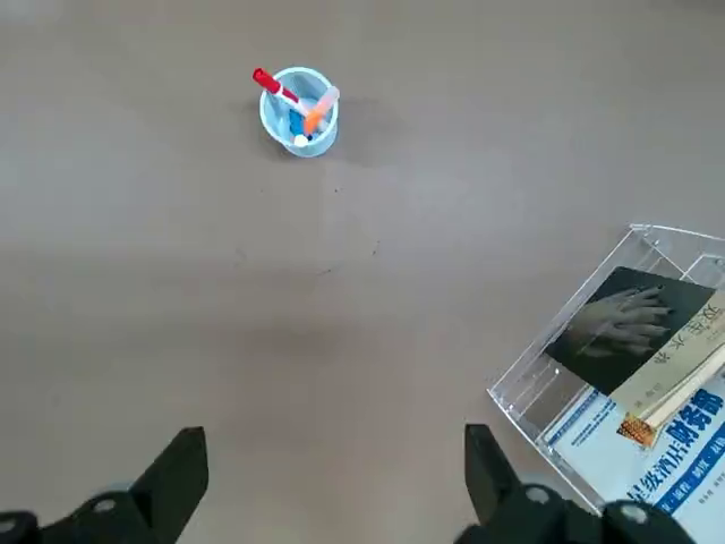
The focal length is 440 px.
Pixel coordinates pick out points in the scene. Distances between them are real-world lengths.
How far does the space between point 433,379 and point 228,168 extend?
0.42 meters

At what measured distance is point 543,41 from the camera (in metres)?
0.59

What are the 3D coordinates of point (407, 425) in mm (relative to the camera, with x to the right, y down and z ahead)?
(64, 224, 647)

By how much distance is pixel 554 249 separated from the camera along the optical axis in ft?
2.03

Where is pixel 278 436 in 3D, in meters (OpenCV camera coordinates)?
(-0.128, 0.242, 0.649)

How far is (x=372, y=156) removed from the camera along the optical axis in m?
0.60

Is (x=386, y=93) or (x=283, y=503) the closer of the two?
(x=386, y=93)

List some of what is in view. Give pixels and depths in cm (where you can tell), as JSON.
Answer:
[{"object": "blue-and-white book", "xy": [659, 467], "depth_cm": 43.0}, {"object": "clear long three-layer storage rack", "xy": [532, 380]}]

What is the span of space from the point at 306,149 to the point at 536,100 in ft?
1.05

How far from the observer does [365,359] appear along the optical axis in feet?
2.09

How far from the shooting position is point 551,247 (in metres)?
0.62

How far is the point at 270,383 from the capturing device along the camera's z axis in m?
0.64

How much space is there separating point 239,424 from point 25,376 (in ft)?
1.06

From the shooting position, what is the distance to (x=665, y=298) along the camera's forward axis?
511 mm

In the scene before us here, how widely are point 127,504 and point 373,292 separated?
0.53 metres

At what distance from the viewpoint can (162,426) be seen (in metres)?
0.65

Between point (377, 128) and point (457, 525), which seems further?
point (457, 525)
